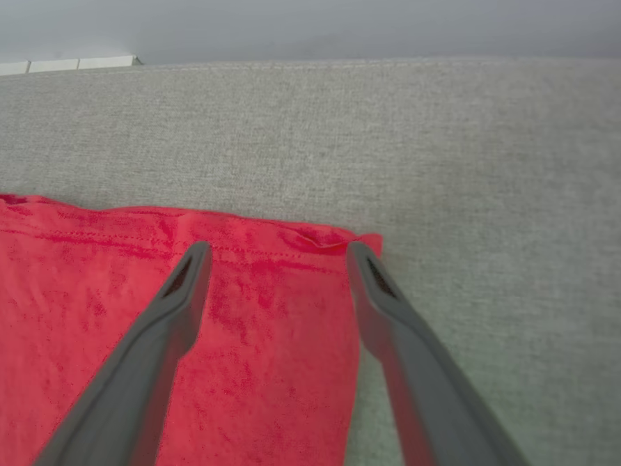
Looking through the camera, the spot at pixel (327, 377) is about 0.130 meters away.
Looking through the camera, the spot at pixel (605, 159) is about 0.148 meters away.
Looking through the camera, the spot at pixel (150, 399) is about 0.061 meters away.
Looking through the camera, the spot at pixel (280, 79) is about 0.172 meters away.
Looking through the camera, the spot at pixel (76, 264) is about 0.150 meters away.
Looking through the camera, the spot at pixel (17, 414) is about 0.134 meters away.
